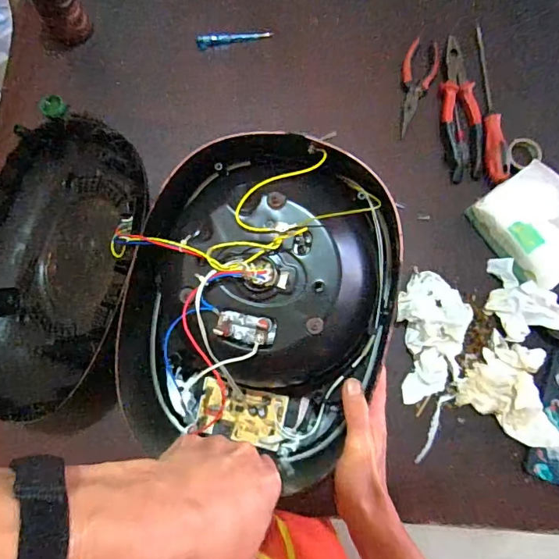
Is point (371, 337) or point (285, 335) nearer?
point (285, 335)

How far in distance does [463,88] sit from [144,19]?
0.48m

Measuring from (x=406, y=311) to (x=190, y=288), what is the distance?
0.957ft

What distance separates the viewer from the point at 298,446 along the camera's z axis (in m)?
0.51

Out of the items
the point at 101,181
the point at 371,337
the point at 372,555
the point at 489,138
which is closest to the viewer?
the point at 372,555

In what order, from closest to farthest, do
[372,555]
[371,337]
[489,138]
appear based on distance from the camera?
[372,555]
[371,337]
[489,138]

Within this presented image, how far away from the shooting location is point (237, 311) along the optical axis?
0.40 m

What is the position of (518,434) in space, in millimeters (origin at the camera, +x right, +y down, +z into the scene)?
(293, 190, 542)

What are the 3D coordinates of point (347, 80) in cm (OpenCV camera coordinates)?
(10.1, -29.8, 65.1)

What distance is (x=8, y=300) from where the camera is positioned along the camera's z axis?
574 mm

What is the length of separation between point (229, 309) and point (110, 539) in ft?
0.70

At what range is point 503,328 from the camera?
0.56m

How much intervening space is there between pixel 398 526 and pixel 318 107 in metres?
0.54

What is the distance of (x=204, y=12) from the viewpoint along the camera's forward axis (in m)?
0.64

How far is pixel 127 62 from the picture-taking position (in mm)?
667

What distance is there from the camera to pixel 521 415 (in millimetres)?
538

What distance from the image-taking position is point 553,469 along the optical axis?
53.7 centimetres

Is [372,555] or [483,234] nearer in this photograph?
[372,555]

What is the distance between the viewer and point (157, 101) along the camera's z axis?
26.81 inches

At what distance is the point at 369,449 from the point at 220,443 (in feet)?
0.48

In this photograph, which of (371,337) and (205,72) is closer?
(371,337)

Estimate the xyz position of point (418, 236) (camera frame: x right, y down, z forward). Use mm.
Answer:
(193, -59, 611)

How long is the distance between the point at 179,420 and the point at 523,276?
0.47m
